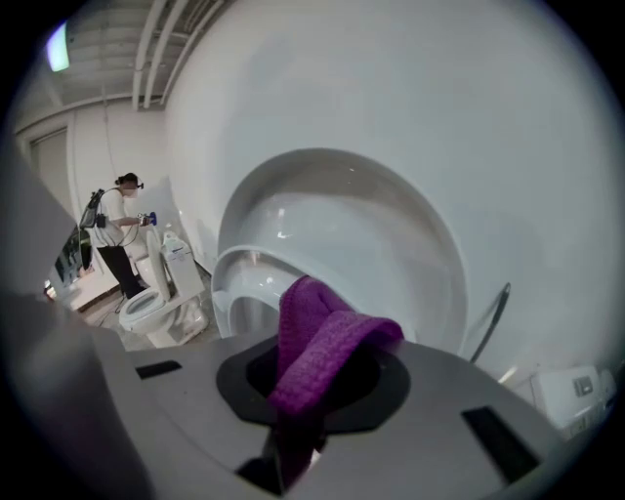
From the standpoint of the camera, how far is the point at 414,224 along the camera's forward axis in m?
0.118

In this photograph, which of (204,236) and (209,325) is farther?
(204,236)

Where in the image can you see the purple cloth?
(317, 342)

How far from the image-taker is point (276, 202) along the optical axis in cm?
19.8

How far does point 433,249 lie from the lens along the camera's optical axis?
11.3 cm

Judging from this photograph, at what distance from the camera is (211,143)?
0.698 metres

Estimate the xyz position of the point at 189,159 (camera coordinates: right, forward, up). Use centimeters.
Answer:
(-108.3, 92.8, 78.4)

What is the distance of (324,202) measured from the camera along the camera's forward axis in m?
0.163

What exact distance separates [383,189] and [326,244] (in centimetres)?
8.6

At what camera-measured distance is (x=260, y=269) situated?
0.167 meters

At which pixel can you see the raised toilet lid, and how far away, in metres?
(342, 234), 0.163 metres

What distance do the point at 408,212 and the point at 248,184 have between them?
192mm

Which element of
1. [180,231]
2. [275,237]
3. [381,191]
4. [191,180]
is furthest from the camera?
[180,231]

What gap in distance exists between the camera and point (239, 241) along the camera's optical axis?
0.252 metres

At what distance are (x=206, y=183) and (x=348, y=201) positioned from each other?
1.194 meters

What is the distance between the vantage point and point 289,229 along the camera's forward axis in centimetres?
19.9

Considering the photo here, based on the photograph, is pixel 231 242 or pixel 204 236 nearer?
pixel 231 242

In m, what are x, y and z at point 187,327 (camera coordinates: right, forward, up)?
(-1.037, 0.901, -0.630)

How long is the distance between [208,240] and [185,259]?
1.641 ft
